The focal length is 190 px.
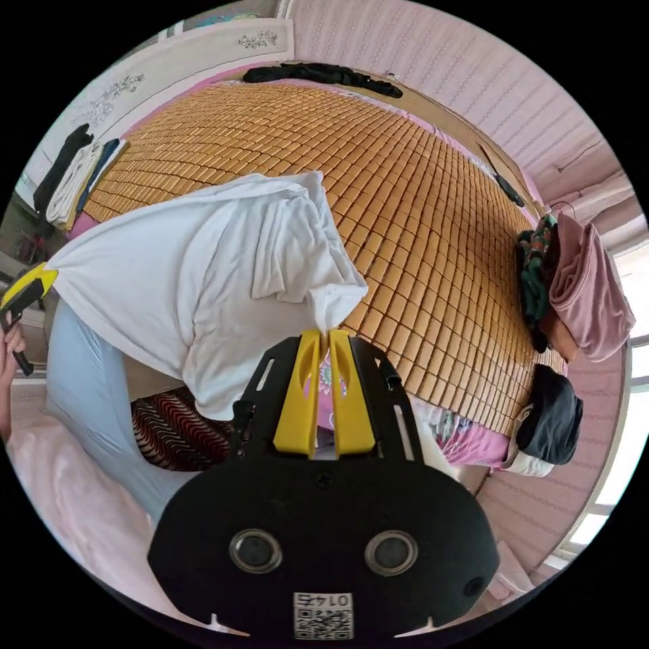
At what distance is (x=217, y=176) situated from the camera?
0.224 m

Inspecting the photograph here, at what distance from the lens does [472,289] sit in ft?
0.876

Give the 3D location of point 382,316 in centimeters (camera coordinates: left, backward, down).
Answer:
(-7.1, -23.5, -1.9)

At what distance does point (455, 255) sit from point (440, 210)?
102 millimetres

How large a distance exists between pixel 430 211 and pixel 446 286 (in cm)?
15.0

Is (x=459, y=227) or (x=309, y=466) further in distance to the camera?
(x=459, y=227)

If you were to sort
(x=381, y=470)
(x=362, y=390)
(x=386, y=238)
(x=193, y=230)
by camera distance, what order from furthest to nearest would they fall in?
(x=386, y=238) > (x=193, y=230) > (x=362, y=390) > (x=381, y=470)

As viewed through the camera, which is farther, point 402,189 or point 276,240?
point 402,189

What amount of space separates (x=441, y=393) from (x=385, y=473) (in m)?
0.245

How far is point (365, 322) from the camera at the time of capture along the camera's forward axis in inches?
9.04

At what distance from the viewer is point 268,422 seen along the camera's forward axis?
2.49 inches

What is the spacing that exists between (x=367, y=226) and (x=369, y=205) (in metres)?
0.045

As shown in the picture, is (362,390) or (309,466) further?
(362,390)

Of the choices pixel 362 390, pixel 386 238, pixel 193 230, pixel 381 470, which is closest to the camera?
pixel 381 470

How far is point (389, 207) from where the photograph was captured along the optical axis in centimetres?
26.4

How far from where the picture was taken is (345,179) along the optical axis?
0.262 m

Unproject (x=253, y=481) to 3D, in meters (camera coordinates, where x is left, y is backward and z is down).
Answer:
(0.021, -0.042, 0.042)

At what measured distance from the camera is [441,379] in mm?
238

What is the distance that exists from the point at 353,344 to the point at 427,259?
0.790ft

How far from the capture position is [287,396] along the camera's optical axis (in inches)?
2.93

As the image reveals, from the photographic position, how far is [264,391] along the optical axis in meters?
0.075

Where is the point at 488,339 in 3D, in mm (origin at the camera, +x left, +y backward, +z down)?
(-284, -261, 14)

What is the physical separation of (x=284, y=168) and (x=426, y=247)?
27.0cm
